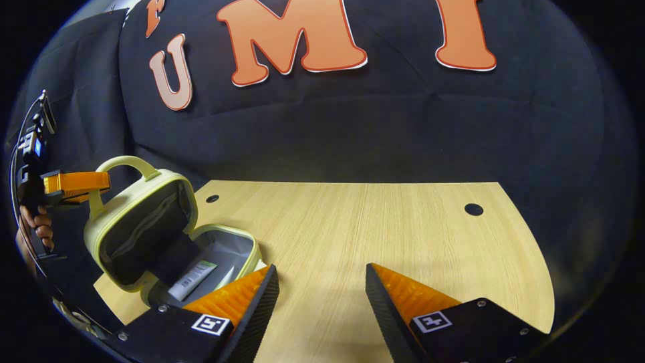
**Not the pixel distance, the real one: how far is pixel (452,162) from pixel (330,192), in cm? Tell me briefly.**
~37 cm

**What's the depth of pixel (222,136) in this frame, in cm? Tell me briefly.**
Estimated at 64 cm.

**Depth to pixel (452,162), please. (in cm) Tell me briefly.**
Around 53 cm.

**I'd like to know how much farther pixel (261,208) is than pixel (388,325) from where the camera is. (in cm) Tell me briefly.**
Roughly 55 cm.

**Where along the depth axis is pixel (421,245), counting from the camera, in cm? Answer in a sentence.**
I'd say 42 cm.

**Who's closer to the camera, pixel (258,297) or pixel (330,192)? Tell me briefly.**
Pixel (258,297), it seems.

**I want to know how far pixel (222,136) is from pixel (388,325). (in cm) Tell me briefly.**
roughly 71 cm

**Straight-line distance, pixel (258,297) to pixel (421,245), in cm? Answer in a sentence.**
That's roughly 42 cm.

